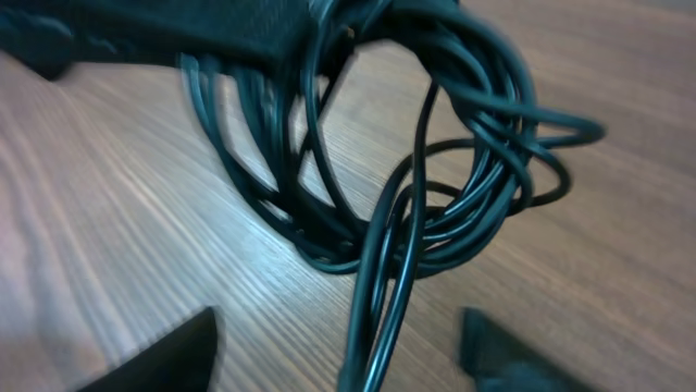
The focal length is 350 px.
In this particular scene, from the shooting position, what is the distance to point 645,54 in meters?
0.361

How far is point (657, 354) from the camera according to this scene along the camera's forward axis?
213mm

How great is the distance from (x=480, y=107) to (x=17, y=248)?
417 mm

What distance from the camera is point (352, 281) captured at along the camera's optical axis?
0.867ft

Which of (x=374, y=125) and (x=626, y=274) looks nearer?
(x=626, y=274)

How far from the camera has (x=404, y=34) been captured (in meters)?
0.094

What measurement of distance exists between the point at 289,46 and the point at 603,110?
358mm

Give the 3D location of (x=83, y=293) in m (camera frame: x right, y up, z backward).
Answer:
(-0.216, -0.081, -0.289)

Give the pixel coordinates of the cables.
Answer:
[419,175]

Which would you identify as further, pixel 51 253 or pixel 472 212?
pixel 51 253

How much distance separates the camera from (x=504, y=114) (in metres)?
0.092

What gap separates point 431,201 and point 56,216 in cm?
35.7

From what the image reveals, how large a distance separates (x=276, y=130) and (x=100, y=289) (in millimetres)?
293

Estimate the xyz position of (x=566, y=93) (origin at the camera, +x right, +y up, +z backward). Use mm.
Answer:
(219, 101, -345)

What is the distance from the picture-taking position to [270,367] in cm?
23.8

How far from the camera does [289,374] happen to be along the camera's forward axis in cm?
23.4

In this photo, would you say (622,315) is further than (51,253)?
No

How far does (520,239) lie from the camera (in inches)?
10.48
